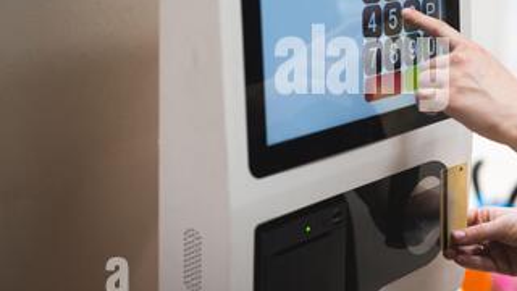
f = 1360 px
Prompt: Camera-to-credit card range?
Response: 1.4m

